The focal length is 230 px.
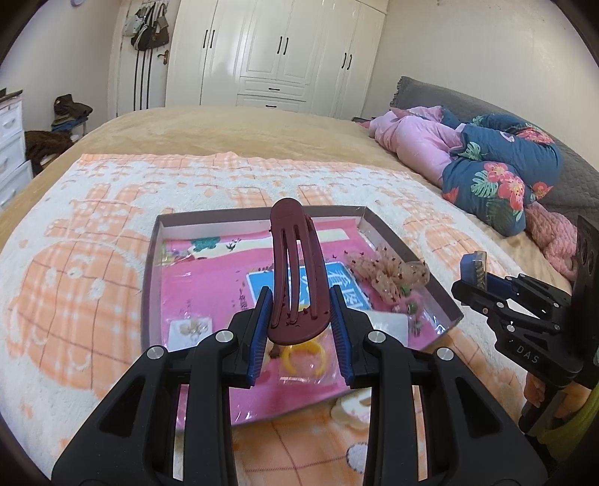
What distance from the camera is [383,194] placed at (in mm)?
494

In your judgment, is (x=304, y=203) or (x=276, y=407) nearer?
(x=276, y=407)

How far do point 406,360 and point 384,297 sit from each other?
6.74 inches

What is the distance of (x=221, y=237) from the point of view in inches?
10.99

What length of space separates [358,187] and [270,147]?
0.30m

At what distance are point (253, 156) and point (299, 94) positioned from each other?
7.396 ft

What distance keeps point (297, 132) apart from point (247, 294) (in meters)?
0.84

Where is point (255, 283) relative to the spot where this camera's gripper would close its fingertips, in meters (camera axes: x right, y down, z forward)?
(-0.045, 0.012, 0.103)

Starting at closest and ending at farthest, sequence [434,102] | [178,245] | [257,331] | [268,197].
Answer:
[257,331], [178,245], [268,197], [434,102]

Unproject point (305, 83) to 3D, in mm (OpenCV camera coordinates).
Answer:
(73, -1757, 2190)

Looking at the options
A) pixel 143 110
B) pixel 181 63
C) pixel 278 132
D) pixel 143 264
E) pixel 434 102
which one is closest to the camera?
pixel 143 264

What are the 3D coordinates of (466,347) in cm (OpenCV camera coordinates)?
(20.5, 13.5, 20.4)

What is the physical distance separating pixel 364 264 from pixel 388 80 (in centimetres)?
274.3

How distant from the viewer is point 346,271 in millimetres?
277

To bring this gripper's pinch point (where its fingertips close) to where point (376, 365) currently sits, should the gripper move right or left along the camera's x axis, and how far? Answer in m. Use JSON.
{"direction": "right", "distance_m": 0.026}

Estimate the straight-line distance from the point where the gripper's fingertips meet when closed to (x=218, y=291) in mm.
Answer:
119

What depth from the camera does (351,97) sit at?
243.1 cm

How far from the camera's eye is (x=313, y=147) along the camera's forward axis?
29.19 inches

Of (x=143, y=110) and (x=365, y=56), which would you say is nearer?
(x=143, y=110)

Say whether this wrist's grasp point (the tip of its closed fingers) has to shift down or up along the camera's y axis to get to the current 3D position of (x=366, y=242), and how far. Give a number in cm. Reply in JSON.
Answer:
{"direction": "up", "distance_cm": 2.8}

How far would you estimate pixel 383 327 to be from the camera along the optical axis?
195 mm

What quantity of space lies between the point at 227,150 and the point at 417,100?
1.83m

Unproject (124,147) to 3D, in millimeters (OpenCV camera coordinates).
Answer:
(-501, -259, 482)

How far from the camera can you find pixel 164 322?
0.567ft

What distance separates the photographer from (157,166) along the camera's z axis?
408mm

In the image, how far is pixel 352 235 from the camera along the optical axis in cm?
34.4
